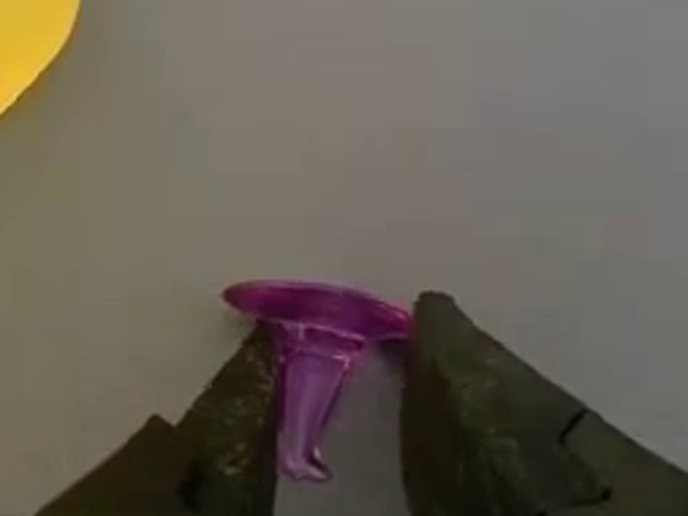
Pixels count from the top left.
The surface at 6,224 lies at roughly 11.2 cm from the camera.
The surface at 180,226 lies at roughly 11.5 cm from the camera.
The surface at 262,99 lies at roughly 12.3 cm from the camera.
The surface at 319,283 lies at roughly 11.4 cm from the camera.
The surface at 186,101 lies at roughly 12.1 cm from the camera.
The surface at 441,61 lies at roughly 12.8 cm from the camera.
